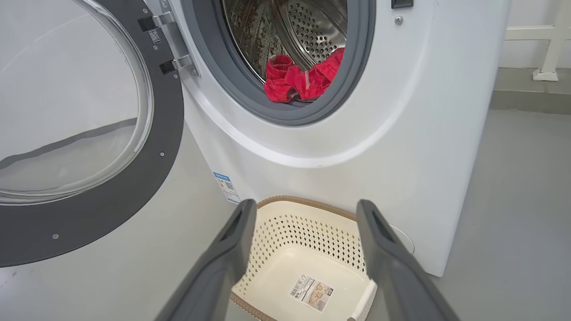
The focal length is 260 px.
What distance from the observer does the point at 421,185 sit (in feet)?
1.160

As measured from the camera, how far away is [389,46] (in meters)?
0.292

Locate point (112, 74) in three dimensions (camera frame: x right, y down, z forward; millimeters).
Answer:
(-291, -144, 439)

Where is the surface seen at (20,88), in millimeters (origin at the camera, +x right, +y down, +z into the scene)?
(-378, -103, 367)

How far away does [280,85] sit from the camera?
1.648ft

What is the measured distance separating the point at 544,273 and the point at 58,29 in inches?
35.10

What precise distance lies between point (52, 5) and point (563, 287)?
3.013ft

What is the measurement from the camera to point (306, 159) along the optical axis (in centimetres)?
48.2

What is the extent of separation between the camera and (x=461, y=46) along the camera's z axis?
236 mm

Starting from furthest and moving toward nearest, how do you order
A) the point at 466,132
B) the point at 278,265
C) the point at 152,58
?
the point at 278,265, the point at 152,58, the point at 466,132

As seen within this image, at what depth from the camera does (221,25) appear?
493 millimetres

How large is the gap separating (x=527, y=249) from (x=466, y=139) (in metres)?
0.374

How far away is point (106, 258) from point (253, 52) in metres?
0.714

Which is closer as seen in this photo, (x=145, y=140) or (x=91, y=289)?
(x=145, y=140)

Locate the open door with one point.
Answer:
(97, 213)

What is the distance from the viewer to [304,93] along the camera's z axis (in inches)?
18.88

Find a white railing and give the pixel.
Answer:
(552, 58)

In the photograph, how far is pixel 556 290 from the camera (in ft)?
1.279

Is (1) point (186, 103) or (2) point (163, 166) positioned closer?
(2) point (163, 166)
